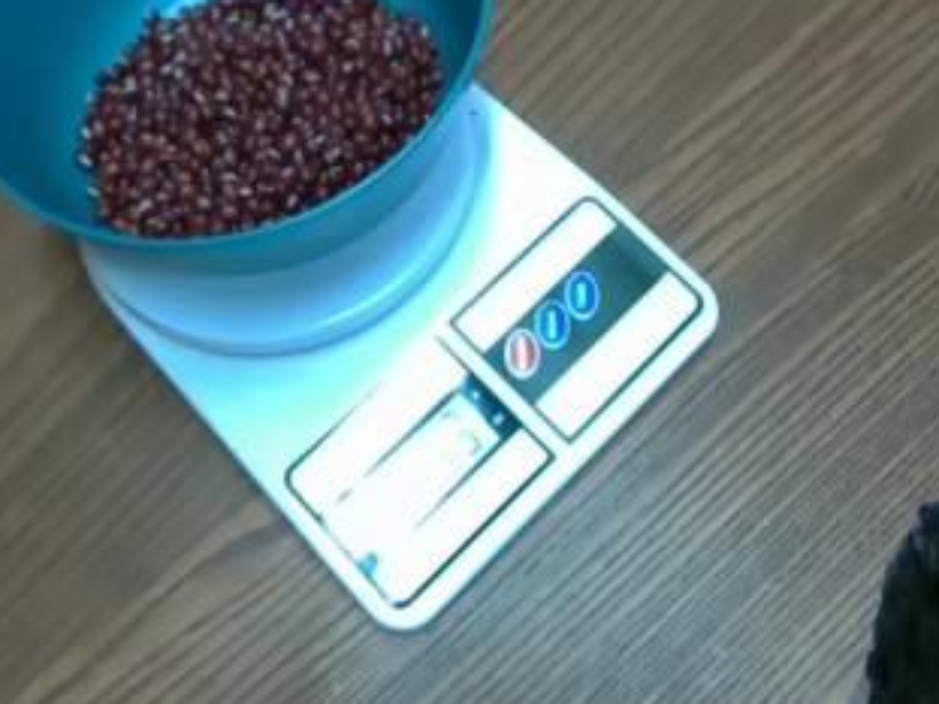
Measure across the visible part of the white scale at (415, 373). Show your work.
Real size: about 15.1 cm
Edge pixels: (234, 455), (546, 143)
Size in pixels = sqrt((546 - 234)^2 + (455 - 143)^2) = 441 px
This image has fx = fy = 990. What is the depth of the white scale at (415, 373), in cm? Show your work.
Depth = focal length * real size / size in pixels = 990 * 15.1 / 441 = 33.9 cm
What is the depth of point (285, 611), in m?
0.312
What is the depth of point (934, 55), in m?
0.380
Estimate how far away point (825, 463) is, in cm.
31.6
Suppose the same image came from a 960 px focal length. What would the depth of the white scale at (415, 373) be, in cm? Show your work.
Depth = focal length * real size / size in pixels = 960 * 15.1 / 441 = 32.9 cm
